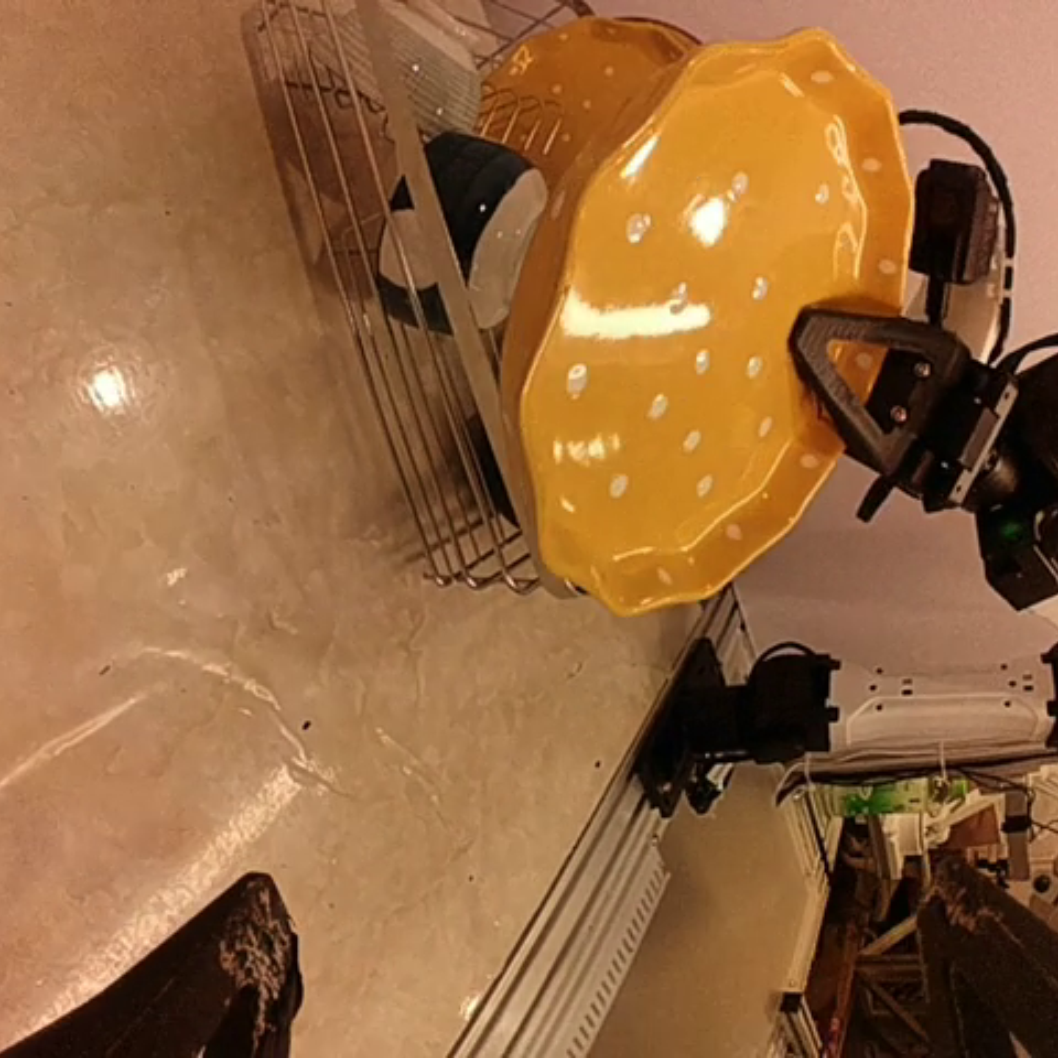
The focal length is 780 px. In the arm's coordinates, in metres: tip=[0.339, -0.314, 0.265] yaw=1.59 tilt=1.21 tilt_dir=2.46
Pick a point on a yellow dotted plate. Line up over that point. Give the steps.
Yellow dotted plate: at (746, 197)
Going straight down, the gripper lands at: (3, 800)
Error right in the picture ≈ 0.081 m
Error up in the picture ≈ 0.182 m
Picture right, in the arm's axes = (cos(yaw), sin(yaw)) = (cos(1.59), sin(1.59)) = (-0.019, 1.000)
Picture up, in the arm's axes = (-sin(yaw), cos(yaw)) = (-1.000, -0.019)
Move = error right * picture right + error up * picture up = 0.081 * (-0.019, 1.000) + 0.182 * (-1.000, -0.019) = (-0.184, 0.078) m
Goal = tip + move = (0.339, -0.314) + (-0.184, 0.078) = (0.155, -0.236) m
Distance to move = sqrt((-0.184)^2 + 0.078^2) = 0.200 m
Lined up before moving (within 0.02 m)? 0.200 >= 0.02, so no
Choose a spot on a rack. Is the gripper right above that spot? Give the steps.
Rack: at (430, 380)
Going straight down, the gripper lands at: (3, 800)
Error right in the picture ≈ 0.218 m
Error up in the picture ≈ 0.270 m
Picture right, in the arm's axes = (cos(yaw), sin(yaw)) = (cos(1.59), sin(1.59)) = (-0.019, 1.000)
Picture up, in the arm's axes = (-sin(yaw), cos(yaw)) = (-1.000, -0.019)
Move = error right * picture right + error up * picture up = 0.218 * (-0.019, 1.000) + 0.270 * (-1.000, -0.019) = (-0.274, 0.213) m
Goal = tip + move = (0.339, -0.314) + (-0.274, 0.213) = (0.065, -0.101) m
Distance to move = sqrt((-0.274)^2 + 0.213^2) = 0.347 m
Lined up (within 0.02 m)? 0.347 >= 0.02, so no
